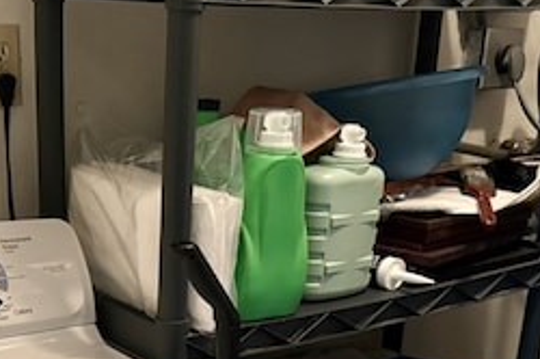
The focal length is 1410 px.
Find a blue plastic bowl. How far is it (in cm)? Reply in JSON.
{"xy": [407, 117], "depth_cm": 194.9}
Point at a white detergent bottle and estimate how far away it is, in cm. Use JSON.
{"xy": [342, 217], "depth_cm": 183.0}
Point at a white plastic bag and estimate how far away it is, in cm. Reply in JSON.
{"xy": [139, 223], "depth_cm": 178.9}
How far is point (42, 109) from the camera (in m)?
1.935
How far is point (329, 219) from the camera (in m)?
1.826
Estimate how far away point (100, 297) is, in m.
1.910
